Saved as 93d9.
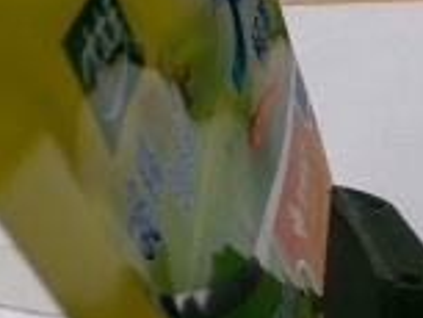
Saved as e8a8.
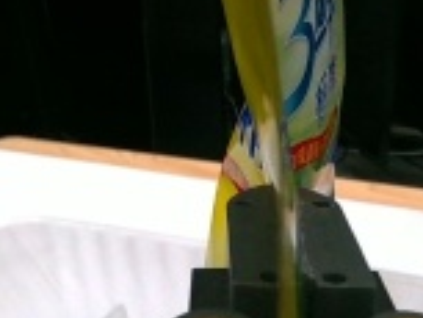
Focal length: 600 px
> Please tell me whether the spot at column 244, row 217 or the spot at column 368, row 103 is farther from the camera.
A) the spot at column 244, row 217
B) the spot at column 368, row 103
B
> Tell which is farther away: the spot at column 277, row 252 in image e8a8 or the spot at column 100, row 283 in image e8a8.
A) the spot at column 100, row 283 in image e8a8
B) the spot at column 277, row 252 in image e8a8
A
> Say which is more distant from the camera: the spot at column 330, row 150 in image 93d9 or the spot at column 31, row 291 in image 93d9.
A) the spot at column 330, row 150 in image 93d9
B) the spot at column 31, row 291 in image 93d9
A
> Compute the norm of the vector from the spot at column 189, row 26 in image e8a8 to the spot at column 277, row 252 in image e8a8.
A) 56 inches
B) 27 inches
A
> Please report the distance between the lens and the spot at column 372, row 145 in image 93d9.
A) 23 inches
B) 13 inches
B
